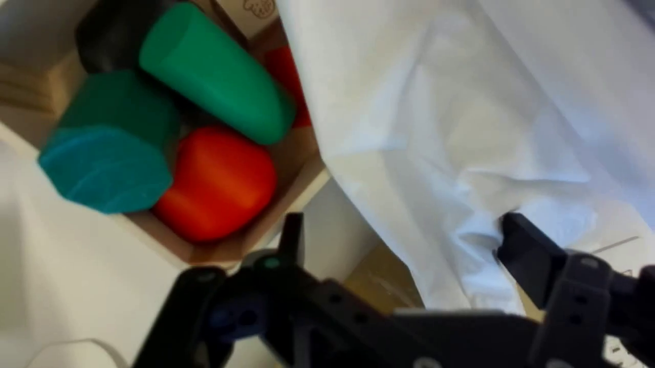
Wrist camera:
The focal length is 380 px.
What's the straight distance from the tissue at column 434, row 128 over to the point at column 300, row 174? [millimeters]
Estimated: 72 millimeters.
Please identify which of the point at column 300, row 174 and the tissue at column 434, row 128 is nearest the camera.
The tissue at column 434, row 128 is in front.
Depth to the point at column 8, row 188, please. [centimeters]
18 centimeters.
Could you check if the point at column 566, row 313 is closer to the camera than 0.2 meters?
Yes
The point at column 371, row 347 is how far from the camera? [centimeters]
It's roughly 7 centimeters from the lens.
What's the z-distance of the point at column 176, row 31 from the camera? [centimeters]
Roughly 13 centimeters from the viewpoint.
